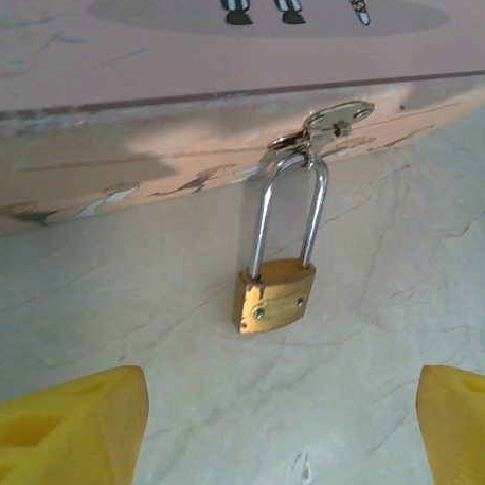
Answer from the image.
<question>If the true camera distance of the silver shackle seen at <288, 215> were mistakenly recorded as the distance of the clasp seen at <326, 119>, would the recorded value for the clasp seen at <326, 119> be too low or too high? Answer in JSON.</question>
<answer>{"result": "too high"}</answer>
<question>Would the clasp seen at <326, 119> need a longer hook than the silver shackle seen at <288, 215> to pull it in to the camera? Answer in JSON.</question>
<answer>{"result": "no"}</answer>
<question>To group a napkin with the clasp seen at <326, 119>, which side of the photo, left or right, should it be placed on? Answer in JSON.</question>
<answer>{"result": "right"}</answer>
